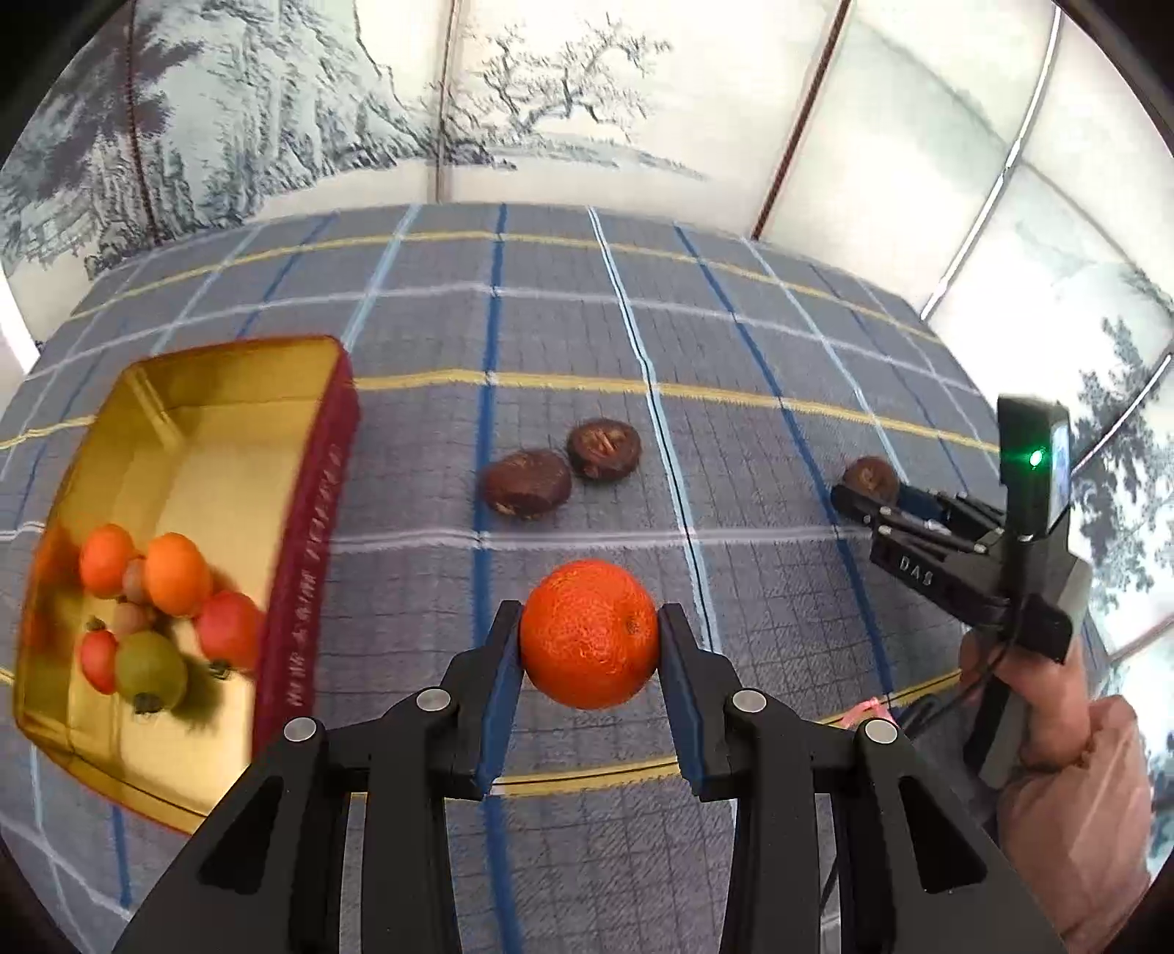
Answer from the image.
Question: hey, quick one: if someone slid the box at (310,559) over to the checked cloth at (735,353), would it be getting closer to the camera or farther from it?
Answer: Farther

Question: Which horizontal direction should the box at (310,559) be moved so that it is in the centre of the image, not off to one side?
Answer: Right

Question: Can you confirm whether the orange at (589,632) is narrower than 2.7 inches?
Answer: Yep

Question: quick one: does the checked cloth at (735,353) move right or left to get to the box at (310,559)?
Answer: Left

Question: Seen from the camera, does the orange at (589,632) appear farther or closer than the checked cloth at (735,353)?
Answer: Closer

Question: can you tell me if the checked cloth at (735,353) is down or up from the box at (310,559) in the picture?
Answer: Up

